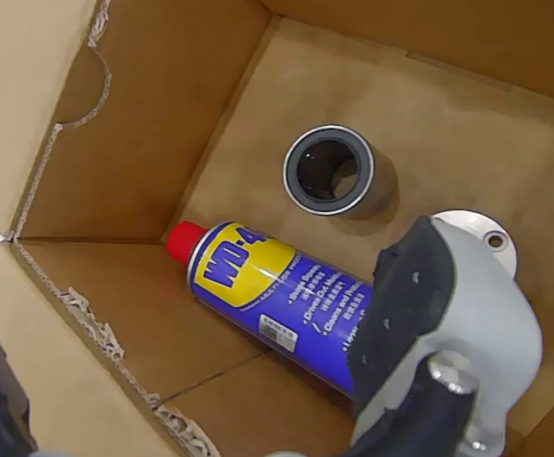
How far away from the viewer does the short metal cylinder seen at column 334, row 173 sit? Round it.
Answer: 29 centimeters
Can you estimate how far pixel column 104, row 426 is from the short metal cylinder seen at column 334, row 173? Round it.
Answer: 21 centimeters
Depth to pixel column 283, row 47, please. Round it.
Answer: 33 centimeters
Need to know the nearer one: pixel column 65, row 300 or pixel column 543, row 265.
Answer: Pixel column 65, row 300
Please report how much more distance separates the camera from pixel column 351, row 20 than from pixel column 88, row 66. Round it.
Answer: 5 centimeters
Pixel column 183, row 203 or pixel column 104, row 426, which one's closer?
Answer: Pixel column 104, row 426
